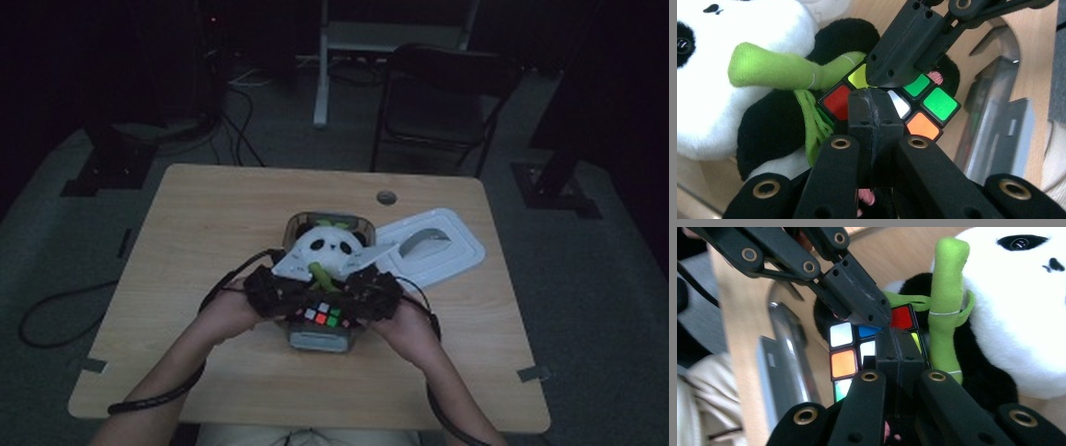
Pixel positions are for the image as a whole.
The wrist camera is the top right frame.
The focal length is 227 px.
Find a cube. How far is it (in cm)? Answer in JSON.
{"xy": [926, 102], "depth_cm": 10.2}
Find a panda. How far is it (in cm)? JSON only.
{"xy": [702, 69], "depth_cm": 11.7}
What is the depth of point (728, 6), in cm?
13.0
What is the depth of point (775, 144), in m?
0.117
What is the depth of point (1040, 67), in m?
0.263
